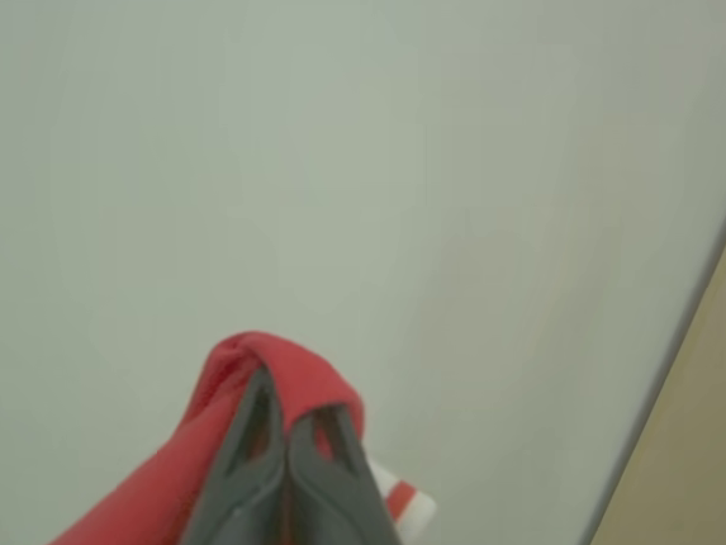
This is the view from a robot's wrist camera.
From where this photo was taken, how far away is the spot at pixel (300,13)? In millimetres, please. Answer in JSON. -> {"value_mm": 512}
hey which is further back, the spot at pixel (384,66) or the spot at pixel (702,341)
Answer in JSON. -> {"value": "spot at pixel (702,341)"}
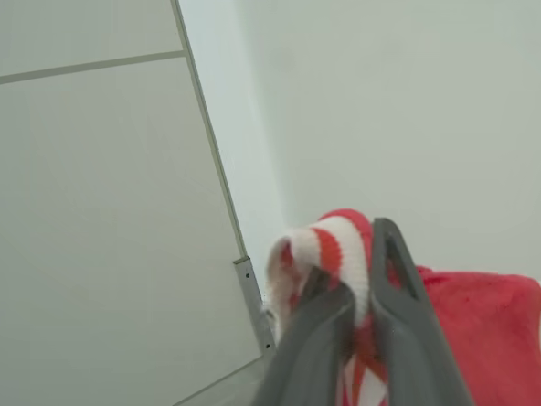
From where this photo was taken, how far away is the spot at pixel (90,183)? In millimetres, please. Answer in JSON. -> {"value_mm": 1002}
hey which is further back, the spot at pixel (171,269) or the spot at pixel (175,8)
Answer in JSON. -> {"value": "spot at pixel (171,269)"}
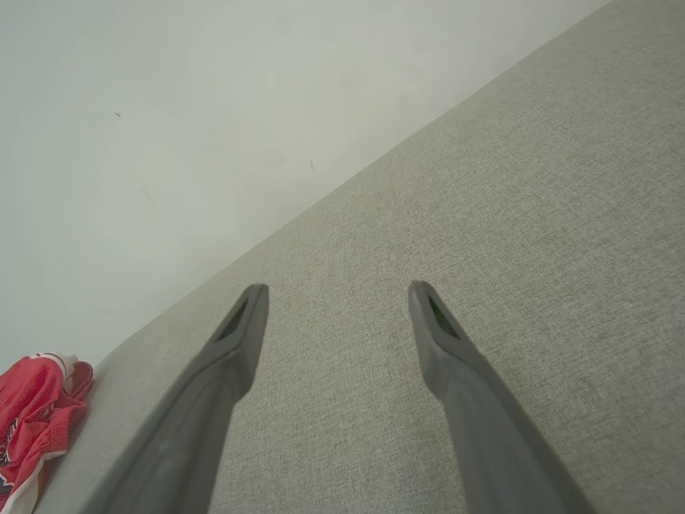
From where this photo was taken, how far away is the garment @ (15,436)? In millimetres, please. Answer in JSON. -> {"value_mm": 396}
hey which is further back, the spot at pixel (390,55) or the spot at pixel (476,101)
Answer in JSON. -> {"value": "spot at pixel (390,55)"}
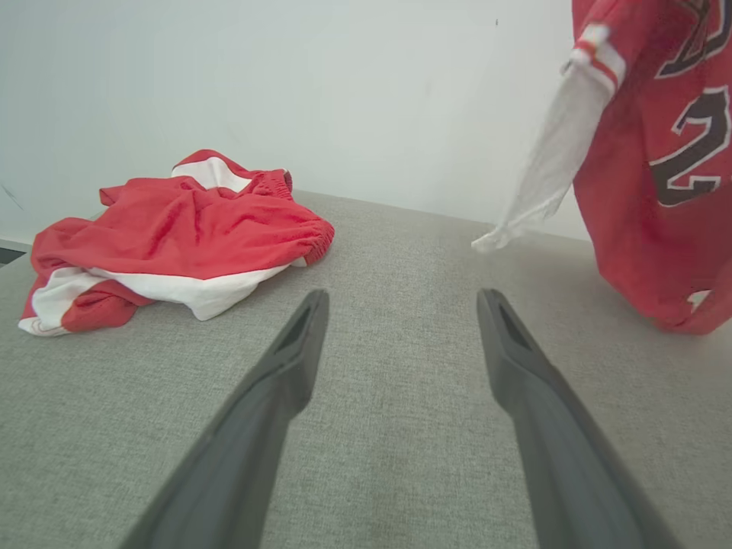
From where this photo was taken, how far away is the garment @ (711,152)? In millimetres, please. Answer in JSON. -> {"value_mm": 187}
hey which is further back, the spot at pixel (191,174) or the spot at pixel (309,33)
Answer in JSON. -> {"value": "spot at pixel (309,33)"}
